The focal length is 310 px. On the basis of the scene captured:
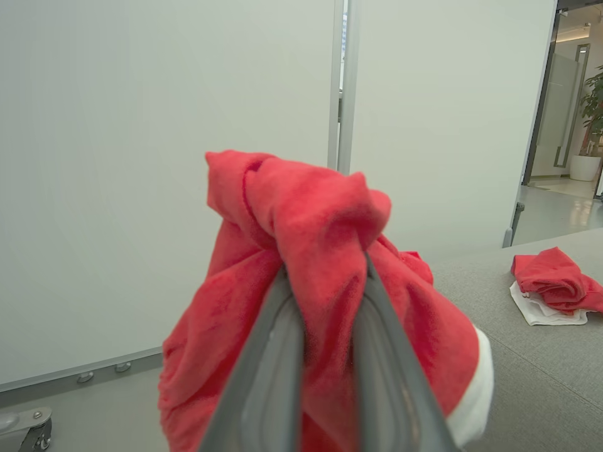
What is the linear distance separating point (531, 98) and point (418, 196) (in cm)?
72.9

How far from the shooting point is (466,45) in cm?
100.4

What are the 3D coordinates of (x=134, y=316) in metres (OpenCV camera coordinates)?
(-0.411, 0.223, 0.784)

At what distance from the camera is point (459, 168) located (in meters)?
1.155

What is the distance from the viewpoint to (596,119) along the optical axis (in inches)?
141.69

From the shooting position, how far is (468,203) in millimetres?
1235

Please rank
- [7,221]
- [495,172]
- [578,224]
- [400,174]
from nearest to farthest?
1. [7,221]
2. [400,174]
3. [495,172]
4. [578,224]

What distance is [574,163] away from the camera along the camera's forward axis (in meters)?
3.927

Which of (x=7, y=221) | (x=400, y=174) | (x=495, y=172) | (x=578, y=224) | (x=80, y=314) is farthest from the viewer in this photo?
(x=578, y=224)

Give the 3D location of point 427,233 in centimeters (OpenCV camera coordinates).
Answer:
(49.3, 3.0, 117.4)

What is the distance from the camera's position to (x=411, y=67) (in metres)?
0.934

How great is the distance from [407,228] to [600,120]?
4.416 m

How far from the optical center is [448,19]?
37.14 inches

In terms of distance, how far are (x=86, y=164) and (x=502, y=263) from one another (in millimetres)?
933

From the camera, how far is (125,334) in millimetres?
786

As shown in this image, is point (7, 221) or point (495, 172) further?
point (495, 172)

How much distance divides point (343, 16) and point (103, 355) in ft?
3.497

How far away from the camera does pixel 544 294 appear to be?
0.498 meters

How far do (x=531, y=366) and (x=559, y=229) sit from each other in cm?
264.9

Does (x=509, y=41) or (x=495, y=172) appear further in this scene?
(x=495, y=172)

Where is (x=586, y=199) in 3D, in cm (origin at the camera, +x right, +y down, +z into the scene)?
(337.0, -30.3, 334.9)

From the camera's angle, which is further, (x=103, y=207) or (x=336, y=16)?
(x=336, y=16)

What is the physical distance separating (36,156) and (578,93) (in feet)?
18.033
